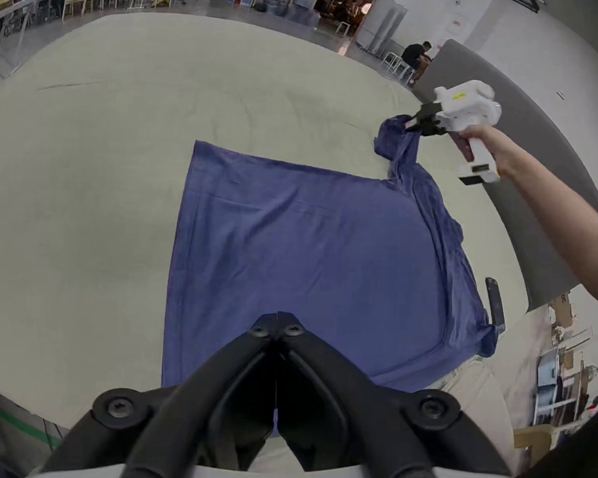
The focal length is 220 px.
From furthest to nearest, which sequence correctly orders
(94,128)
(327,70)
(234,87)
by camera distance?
(327,70) > (234,87) > (94,128)

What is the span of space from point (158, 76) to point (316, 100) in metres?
0.39

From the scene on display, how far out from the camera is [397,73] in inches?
166.39

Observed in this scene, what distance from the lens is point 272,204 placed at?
0.30 meters

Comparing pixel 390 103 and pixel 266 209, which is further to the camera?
pixel 390 103

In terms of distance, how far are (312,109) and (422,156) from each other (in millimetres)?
397

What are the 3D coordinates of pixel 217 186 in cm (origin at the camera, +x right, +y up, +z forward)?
(-10.7, 6.9, 28.0)

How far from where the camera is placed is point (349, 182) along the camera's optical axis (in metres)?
0.39

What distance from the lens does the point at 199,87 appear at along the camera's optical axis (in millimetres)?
355

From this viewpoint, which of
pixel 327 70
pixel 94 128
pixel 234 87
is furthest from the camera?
pixel 327 70

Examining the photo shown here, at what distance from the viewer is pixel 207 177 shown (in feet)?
0.91

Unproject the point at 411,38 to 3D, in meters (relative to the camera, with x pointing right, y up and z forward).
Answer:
(3.752, 5.976, 4.512)

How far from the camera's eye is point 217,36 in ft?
1.76

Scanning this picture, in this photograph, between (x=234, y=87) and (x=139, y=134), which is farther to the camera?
(x=234, y=87)

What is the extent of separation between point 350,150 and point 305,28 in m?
5.59

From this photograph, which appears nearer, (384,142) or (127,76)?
(127,76)

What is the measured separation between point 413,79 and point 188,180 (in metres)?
5.83

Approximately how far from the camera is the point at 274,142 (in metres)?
0.36

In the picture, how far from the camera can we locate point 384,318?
0.30 metres

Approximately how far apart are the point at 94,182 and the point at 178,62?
403mm

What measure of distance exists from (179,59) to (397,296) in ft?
2.29

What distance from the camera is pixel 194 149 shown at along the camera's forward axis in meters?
0.28

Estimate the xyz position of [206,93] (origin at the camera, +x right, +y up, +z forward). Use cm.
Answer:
(-17.8, 28.8, 35.5)
